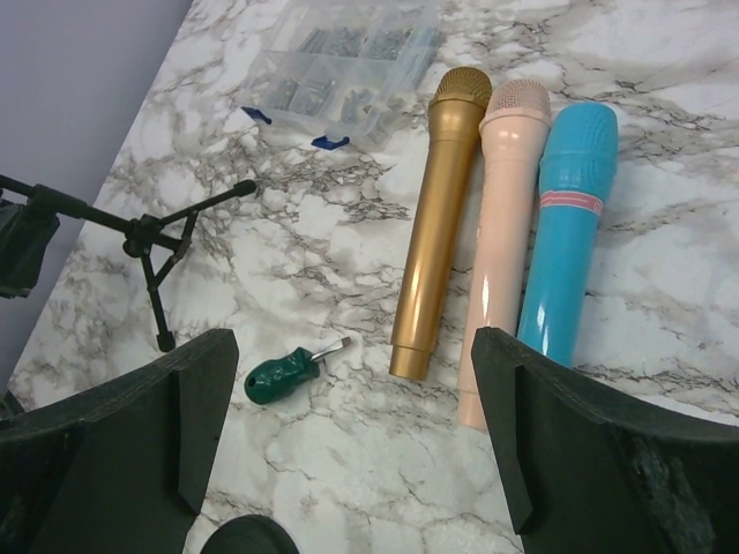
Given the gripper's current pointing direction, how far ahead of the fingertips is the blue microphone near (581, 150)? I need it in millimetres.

Close to 149 millimetres.

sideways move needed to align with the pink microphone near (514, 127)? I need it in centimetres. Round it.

Roughly 10 centimetres to the right for the pink microphone near (514, 127).

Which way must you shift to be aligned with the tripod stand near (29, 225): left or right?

Left, I think.

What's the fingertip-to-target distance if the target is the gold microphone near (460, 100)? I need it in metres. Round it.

The gold microphone near (460, 100) is 0.24 metres away.

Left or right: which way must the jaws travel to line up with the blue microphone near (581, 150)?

Should be right.

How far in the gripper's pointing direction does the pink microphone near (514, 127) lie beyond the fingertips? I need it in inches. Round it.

7 inches from the fingertips.

